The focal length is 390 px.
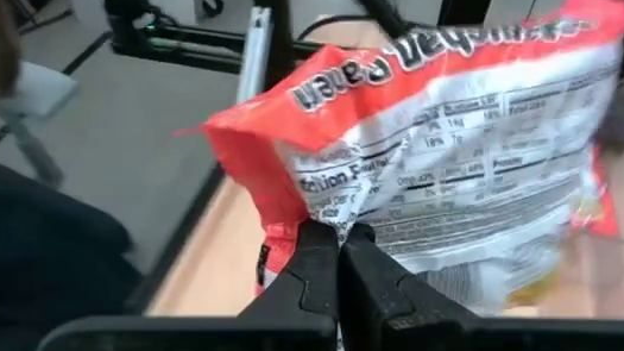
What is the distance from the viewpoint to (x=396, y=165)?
0.113 meters

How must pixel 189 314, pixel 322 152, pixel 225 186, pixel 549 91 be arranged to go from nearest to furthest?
1. pixel 322 152
2. pixel 549 91
3. pixel 189 314
4. pixel 225 186

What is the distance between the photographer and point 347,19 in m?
0.606

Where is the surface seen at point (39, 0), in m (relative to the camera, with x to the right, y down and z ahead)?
(-1.743, -1.118, 2.366)

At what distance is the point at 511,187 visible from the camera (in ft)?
0.425

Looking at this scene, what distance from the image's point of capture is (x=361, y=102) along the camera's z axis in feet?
0.348

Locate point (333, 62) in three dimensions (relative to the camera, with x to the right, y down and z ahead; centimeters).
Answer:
(0.6, -3.1, 10.6)

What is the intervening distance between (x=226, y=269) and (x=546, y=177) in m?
0.302

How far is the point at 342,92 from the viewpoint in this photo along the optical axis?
0.105 m

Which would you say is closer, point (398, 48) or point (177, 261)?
point (398, 48)

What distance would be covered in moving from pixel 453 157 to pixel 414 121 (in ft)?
0.062

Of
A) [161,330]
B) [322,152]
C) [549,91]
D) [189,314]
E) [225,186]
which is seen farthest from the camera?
[225,186]

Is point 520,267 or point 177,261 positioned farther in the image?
point 177,261

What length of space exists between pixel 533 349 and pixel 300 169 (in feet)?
0.237

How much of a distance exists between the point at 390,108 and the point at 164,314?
0.318m

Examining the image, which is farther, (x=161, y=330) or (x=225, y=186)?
(x=225, y=186)

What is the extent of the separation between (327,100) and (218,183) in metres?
0.351

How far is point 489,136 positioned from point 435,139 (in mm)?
19

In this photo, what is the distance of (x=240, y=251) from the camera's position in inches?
15.02

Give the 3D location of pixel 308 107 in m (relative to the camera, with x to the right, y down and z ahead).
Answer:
(-0.001, -0.018, 0.102)

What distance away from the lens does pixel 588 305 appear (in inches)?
12.90

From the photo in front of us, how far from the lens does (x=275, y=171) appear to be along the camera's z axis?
10.3 cm

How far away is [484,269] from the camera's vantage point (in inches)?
5.32
